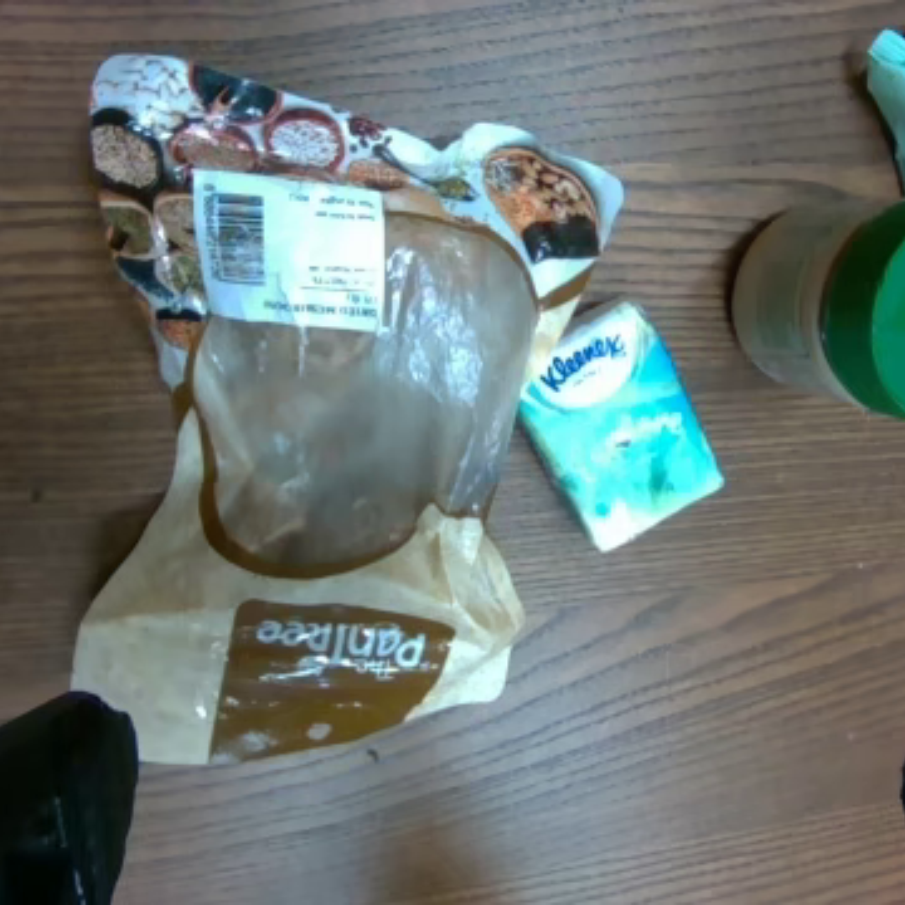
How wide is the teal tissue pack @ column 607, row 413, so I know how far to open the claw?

5.2 centimeters

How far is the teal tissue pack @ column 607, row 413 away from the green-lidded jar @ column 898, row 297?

9.5 centimeters

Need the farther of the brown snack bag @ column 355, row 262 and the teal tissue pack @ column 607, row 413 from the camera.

the teal tissue pack

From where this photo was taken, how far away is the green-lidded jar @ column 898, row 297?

22.7 centimeters

